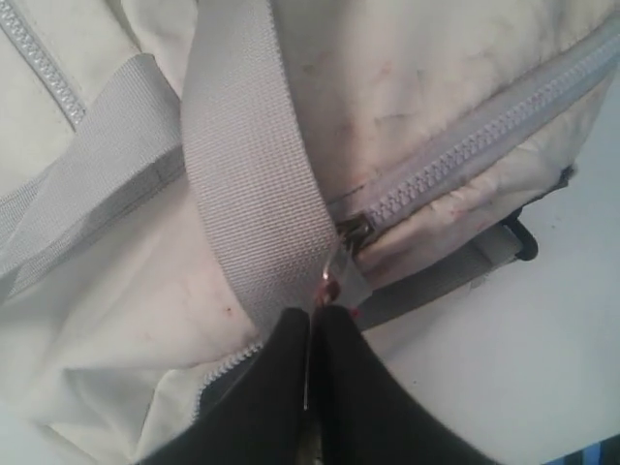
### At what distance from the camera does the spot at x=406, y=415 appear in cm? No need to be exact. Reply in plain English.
The spot at x=406, y=415 sits about 7 cm away.

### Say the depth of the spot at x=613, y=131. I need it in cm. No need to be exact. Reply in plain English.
It's 36 cm away.

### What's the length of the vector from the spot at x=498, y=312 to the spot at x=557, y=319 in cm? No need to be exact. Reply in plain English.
About 6 cm apart.

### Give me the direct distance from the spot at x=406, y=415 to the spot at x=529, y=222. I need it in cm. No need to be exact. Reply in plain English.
About 31 cm.

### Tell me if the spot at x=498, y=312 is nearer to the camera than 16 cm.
No

